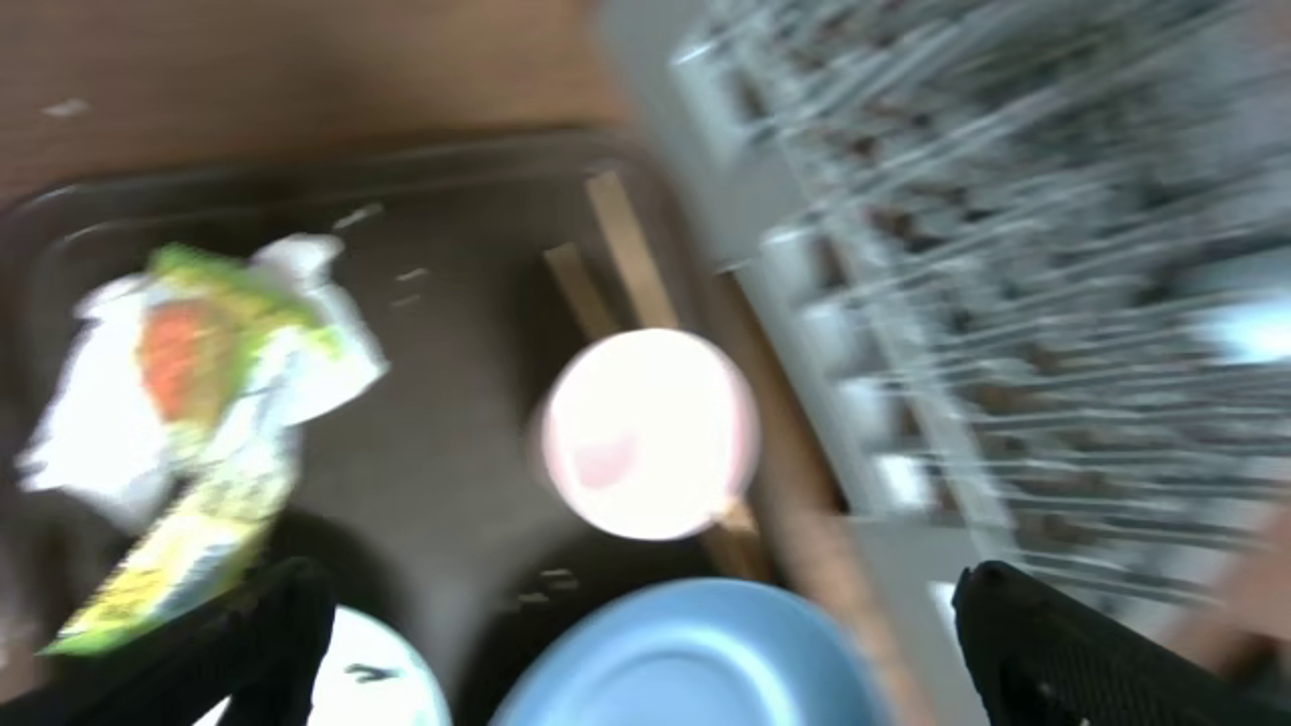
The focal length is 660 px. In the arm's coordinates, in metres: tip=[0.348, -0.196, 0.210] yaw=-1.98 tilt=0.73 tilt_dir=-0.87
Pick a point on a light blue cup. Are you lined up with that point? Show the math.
Light blue cup: at (711, 652)
Going straight down, the gripper lands at: (470, 519)
Error right in the image: about 0.117 m
Error up in the image: about -0.065 m
Image right, in the arm's axes = (cos(yaw), sin(yaw)) = (cos(-1.98), sin(-1.98)) = (-0.398, -0.917)
Image up, in the arm's axes = (-sin(yaw), cos(yaw)) = (0.917, -0.398)
Move = error right * image right + error up * image up = 0.117 * (-0.398, -0.917) + (-0.065) * (0.917, -0.398) = (-0.106, -0.081) m
New position = tip + move = (0.348, -0.196) + (-0.106, -0.081) = (0.242, -0.277) m
Distance to move = sqrt((-0.106)^2 + (-0.081)^2) = 0.133 m
Lined up (within 0.02 m)? 0.133 >= 0.02, so no
